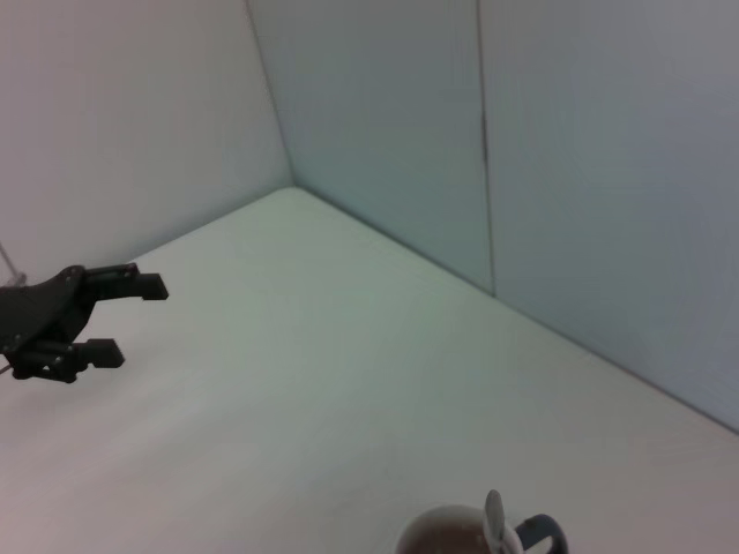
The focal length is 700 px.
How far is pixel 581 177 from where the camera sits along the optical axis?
1.810 ft

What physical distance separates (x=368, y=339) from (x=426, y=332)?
5.9 centimetres

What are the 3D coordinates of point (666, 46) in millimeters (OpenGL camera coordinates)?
(180, 145, -439)

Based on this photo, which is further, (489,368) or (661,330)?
(489,368)

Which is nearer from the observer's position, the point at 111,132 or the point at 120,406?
the point at 120,406

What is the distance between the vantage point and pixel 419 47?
24.81 inches

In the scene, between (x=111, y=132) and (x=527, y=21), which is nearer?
(x=527, y=21)

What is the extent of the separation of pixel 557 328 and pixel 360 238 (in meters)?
0.29

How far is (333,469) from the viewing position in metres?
0.59

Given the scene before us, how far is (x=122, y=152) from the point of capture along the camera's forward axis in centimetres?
84.2

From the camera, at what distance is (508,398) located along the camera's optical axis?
62.0 cm

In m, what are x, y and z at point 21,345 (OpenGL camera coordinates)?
(-0.274, -0.052, -0.543)

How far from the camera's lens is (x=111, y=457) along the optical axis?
0.63 m

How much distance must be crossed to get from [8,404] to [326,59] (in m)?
0.49

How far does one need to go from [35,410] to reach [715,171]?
0.64 m

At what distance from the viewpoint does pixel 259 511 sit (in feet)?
1.85

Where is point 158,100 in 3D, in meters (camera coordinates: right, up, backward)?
(-0.261, 0.212, -0.840)

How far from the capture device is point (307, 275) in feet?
2.67

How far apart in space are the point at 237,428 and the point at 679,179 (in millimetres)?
421

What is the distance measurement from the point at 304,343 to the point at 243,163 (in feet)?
1.09

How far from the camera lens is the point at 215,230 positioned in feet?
3.04

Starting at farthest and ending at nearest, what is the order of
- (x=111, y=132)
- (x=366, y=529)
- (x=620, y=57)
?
1. (x=111, y=132)
2. (x=366, y=529)
3. (x=620, y=57)

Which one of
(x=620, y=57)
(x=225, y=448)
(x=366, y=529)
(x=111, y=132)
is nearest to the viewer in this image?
(x=620, y=57)
